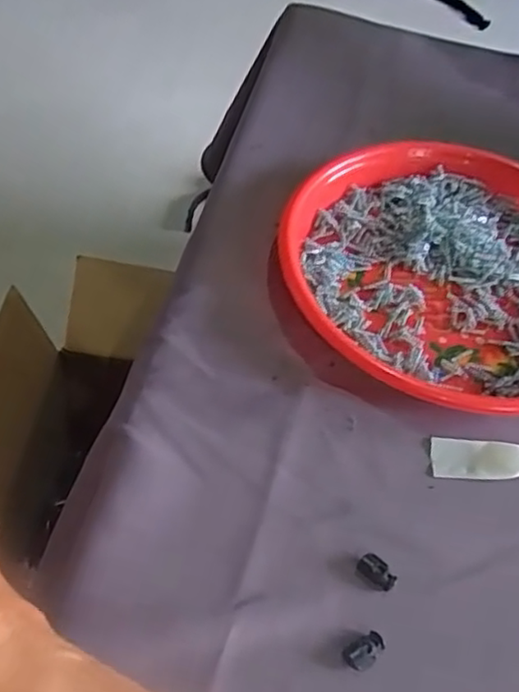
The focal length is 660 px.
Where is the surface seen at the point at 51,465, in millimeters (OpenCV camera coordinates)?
(-259, 148, 787)

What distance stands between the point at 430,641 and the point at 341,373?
170 mm

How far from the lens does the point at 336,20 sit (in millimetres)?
688

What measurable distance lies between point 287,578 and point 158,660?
7.9 cm

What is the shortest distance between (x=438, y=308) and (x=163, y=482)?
22.3cm

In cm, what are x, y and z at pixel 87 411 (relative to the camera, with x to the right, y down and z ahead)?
(-21.4, 8.3, 80.1)

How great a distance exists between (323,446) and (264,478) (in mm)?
41

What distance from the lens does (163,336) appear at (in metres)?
0.420

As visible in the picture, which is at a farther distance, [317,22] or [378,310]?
[317,22]

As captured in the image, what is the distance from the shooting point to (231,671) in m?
0.296

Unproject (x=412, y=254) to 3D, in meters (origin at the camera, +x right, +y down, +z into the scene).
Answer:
(0.105, -0.060, 0.477)

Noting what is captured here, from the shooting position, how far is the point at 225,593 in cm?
32.1

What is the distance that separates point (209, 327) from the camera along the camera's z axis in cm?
42.7

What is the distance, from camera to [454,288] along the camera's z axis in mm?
468

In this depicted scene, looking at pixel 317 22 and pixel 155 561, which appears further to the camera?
pixel 317 22

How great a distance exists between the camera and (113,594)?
308 mm

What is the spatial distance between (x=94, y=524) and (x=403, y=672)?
174 millimetres

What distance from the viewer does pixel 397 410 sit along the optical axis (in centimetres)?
40.1

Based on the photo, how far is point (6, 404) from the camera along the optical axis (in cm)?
74.5

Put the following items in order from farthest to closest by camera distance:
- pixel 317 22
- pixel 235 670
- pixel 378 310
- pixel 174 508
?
pixel 317 22, pixel 378 310, pixel 174 508, pixel 235 670

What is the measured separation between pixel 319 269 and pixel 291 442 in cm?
13.4

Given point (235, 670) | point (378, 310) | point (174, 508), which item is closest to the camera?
point (235, 670)

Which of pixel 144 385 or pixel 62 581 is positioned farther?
pixel 144 385
